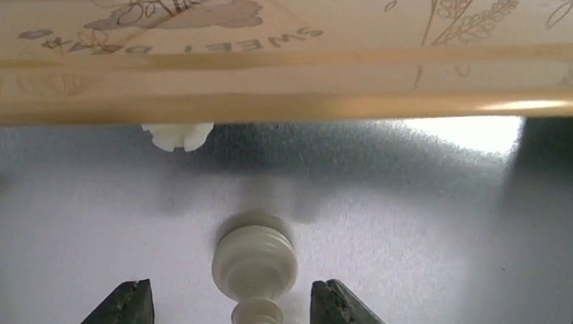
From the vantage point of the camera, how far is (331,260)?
0.119 meters

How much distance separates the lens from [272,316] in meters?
0.098

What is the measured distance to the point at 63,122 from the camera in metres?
0.043

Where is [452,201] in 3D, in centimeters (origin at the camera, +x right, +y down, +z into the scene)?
(3.6, 0.8, 11.3)

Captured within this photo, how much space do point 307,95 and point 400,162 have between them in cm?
6.8

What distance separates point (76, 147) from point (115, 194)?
1.4 cm

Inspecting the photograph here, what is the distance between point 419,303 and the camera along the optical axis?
0.127 meters

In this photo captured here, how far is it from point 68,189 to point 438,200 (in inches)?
3.31

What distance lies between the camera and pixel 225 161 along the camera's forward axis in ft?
0.344

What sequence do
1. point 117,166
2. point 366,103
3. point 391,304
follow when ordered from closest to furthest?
point 366,103
point 117,166
point 391,304

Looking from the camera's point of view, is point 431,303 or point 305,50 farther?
point 431,303

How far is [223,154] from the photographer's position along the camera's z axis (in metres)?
0.104

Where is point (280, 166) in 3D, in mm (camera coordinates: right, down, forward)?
(-2, 1, 106)

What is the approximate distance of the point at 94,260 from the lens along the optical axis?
0.115 m

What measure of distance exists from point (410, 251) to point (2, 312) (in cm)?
10.7

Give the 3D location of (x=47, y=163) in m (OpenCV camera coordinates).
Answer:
(-0.054, 0.000, 0.102)

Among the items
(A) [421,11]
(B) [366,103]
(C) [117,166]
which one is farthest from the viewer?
(C) [117,166]

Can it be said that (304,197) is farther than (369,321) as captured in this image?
Yes

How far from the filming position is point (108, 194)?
10.7cm

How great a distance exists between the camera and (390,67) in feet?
0.165

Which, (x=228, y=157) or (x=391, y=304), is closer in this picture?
(x=228, y=157)

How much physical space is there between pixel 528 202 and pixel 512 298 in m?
0.028

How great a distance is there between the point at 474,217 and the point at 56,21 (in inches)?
3.81
